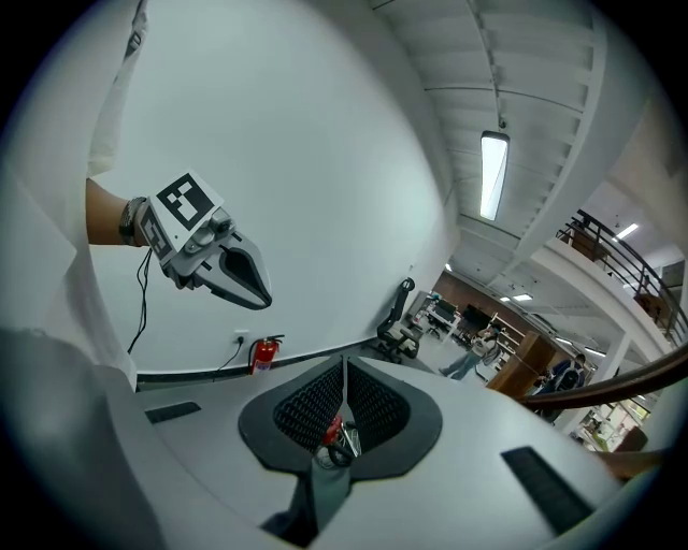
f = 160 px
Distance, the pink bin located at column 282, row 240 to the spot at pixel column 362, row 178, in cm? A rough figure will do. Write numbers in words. not in this picture
Where in the image can you see the red fire extinguisher? column 260, row 353
Find the distance between the spot at pixel column 384, row 260 and the camera. Report lengths in cm. A rough figure will do. Write numbers in words. one hundred forty-nine centimetres
